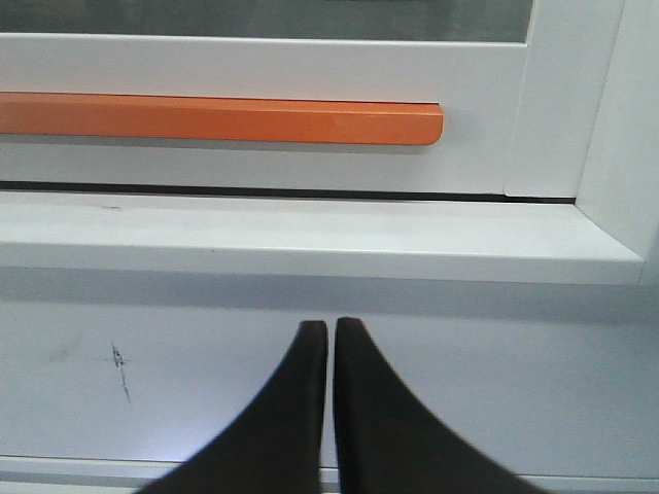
1. Point (384, 453) closer than 6.5 inches to the lens?
(A) No (B) Yes
B
2. what depth is the white frame post at (561, 103) at
(A) 13 inches (B) 8 inches
A
3. what is distance between point (494, 48) and point (68, 305)
(A) 13 inches (B) 28 inches
A
